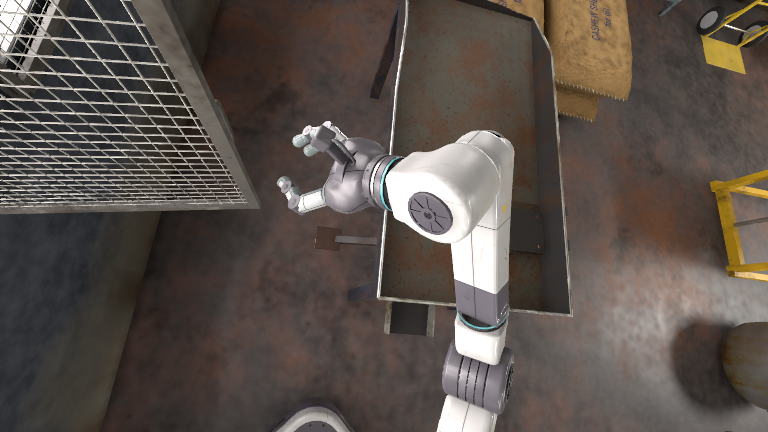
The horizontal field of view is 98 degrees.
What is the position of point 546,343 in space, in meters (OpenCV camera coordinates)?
(0.864, 0.678, 1.779)

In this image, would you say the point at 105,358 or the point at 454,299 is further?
the point at 105,358

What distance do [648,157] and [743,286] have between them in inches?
40.18

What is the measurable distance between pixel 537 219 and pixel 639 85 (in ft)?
6.987

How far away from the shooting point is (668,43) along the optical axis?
2.639m

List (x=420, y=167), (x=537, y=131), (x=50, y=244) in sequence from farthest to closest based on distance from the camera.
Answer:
1. (x=537, y=131)
2. (x=50, y=244)
3. (x=420, y=167)

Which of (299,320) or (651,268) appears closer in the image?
(299,320)

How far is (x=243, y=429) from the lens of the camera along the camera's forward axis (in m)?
1.386

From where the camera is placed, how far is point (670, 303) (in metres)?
2.021

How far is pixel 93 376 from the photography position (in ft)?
3.903

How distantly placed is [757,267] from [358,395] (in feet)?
8.192

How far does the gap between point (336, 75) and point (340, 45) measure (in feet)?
0.681

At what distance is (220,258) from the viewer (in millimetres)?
1529

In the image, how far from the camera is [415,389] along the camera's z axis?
157.5cm

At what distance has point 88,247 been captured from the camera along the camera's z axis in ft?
3.495

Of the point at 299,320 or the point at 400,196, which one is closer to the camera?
the point at 400,196

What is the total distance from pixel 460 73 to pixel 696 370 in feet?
7.244

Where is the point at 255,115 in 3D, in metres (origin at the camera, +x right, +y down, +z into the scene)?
(-0.667, -0.522, 1.737)

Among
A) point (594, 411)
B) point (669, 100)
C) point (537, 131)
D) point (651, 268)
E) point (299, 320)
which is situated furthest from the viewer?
point (669, 100)

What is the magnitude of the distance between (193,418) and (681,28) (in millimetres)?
4197

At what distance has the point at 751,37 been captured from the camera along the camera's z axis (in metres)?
2.716

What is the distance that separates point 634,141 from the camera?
2291mm

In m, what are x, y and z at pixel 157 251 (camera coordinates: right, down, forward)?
(-1.002, 0.157, 1.479)
